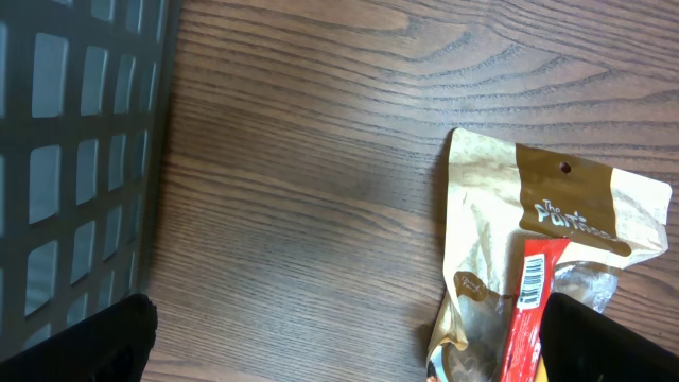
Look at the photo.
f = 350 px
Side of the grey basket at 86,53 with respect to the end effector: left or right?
Hmm, left.
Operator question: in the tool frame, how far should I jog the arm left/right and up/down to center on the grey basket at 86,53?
To line the gripper up with the grey basket at 86,53 in its own frame, it should move 104 mm left and 62 mm up.
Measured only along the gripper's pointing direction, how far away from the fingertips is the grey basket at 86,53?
80 mm ahead.
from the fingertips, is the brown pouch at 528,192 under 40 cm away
yes
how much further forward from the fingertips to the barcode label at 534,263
The barcode label at 534,263 is 89 mm ahead.
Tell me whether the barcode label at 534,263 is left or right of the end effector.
Right, as far as I can tell.
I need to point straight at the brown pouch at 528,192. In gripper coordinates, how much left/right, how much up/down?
The alignment correction needed for the brown pouch at 528,192 in gripper coordinates is 116 mm right and 21 mm down.
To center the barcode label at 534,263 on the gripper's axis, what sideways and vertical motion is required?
It's 112 mm right and 52 mm down in the gripper's frame.
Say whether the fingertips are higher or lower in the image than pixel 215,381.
The fingertips are higher in the image.
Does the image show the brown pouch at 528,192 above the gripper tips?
Yes.
